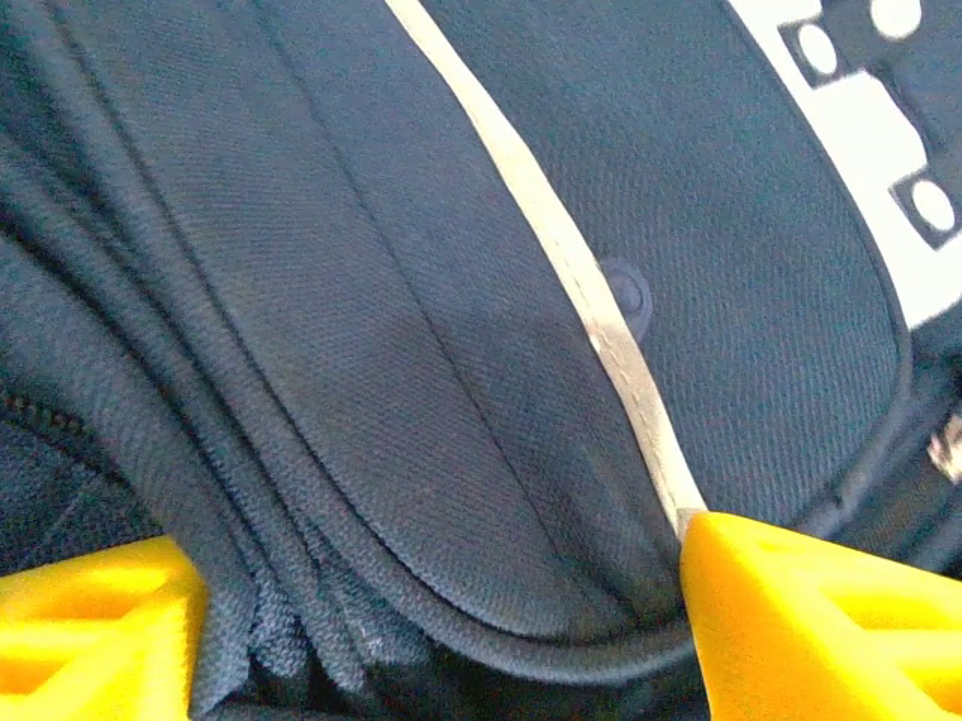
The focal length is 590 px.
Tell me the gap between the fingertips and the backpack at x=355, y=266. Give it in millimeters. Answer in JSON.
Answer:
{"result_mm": 50}
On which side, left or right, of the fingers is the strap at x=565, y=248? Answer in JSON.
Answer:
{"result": "right"}
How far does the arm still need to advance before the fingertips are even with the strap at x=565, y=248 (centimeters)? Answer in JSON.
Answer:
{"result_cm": 4.8}
